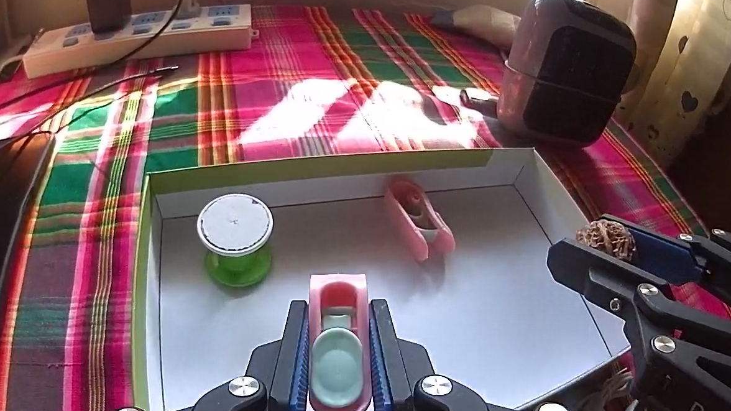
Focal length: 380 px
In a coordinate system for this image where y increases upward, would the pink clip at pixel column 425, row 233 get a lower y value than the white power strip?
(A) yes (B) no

A

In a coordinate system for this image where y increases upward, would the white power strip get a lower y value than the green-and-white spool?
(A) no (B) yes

A

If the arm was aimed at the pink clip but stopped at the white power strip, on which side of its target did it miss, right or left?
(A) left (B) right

A

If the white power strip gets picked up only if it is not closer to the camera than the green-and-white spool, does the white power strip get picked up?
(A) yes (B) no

A

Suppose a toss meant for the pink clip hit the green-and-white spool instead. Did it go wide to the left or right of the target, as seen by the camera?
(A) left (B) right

A

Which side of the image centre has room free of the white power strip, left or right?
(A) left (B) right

B

